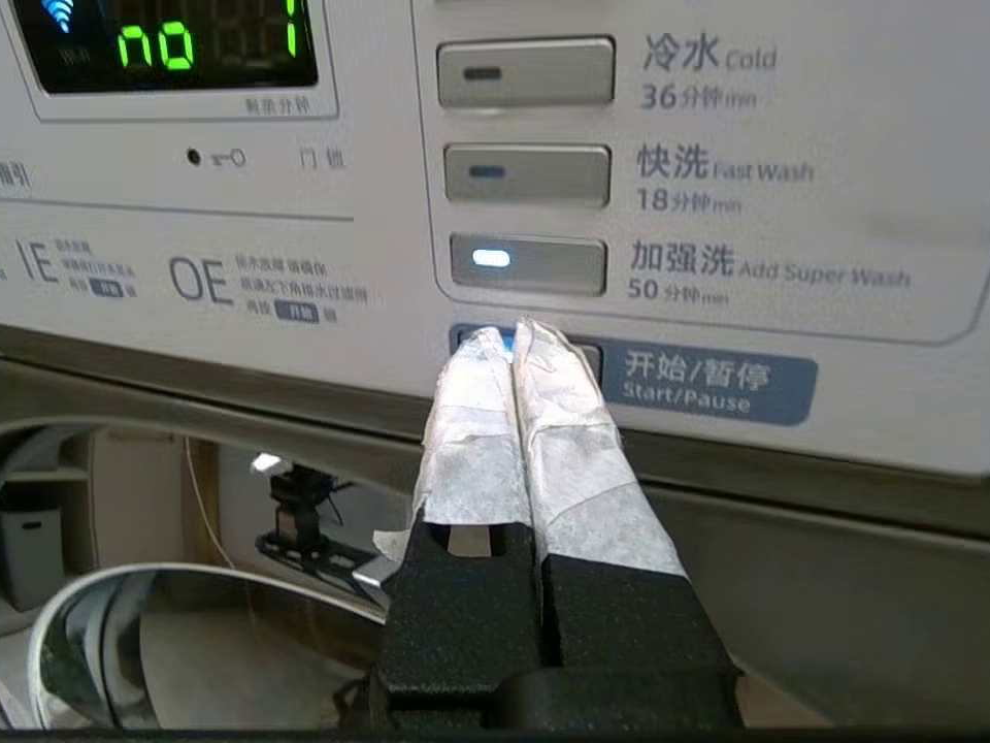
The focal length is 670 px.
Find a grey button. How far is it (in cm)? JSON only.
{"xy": [547, 70], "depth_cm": 10.8}
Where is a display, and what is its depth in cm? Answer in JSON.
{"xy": [106, 44], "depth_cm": 14.0}
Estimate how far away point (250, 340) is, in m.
0.17
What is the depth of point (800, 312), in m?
0.11
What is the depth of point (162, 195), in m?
0.15
